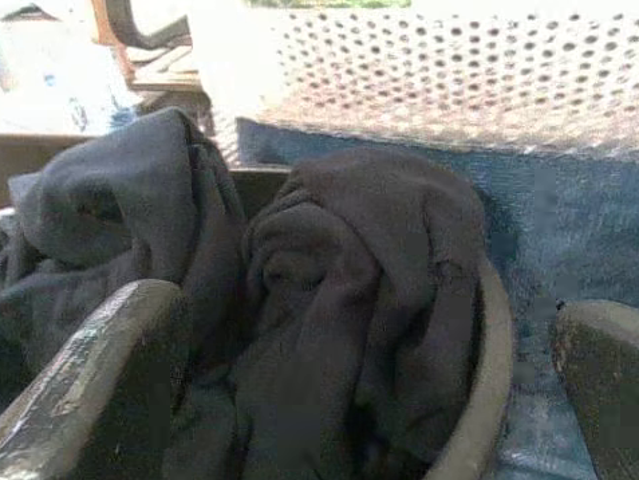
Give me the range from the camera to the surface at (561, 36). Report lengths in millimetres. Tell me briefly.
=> It's about 228 millimeters away.
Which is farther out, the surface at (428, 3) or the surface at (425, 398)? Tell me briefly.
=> The more distant is the surface at (428, 3).
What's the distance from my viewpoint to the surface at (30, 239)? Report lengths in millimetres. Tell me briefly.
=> The depth is 237 millimeters.
